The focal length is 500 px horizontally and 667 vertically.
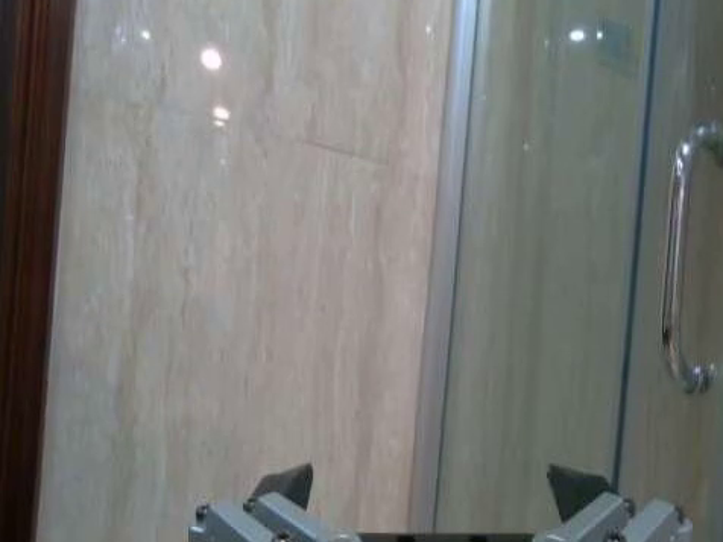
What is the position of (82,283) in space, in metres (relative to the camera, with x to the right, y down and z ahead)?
(-0.359, 0.013, 0.677)

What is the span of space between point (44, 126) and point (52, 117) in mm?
12

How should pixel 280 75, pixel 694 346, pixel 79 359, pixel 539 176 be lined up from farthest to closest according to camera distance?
pixel 280 75
pixel 79 359
pixel 539 176
pixel 694 346

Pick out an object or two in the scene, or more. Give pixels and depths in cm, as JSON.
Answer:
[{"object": "bar handle", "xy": [673, 254], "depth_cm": 36.4}]

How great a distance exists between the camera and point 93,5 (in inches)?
27.05

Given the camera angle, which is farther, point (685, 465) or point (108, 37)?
point (108, 37)

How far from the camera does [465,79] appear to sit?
0.792m

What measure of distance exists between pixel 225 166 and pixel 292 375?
9.56 inches

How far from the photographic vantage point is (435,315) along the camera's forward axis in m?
0.782

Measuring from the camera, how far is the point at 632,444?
39.9cm

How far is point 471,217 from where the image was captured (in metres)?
0.777

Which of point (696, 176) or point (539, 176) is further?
point (539, 176)

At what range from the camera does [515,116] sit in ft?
2.406

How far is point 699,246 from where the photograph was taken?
36.4cm

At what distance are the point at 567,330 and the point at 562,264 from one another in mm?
56

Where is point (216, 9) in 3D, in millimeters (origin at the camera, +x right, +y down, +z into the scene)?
(-197, -270, 722)

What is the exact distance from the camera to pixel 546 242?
0.580 meters

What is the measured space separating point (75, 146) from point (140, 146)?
7.6cm
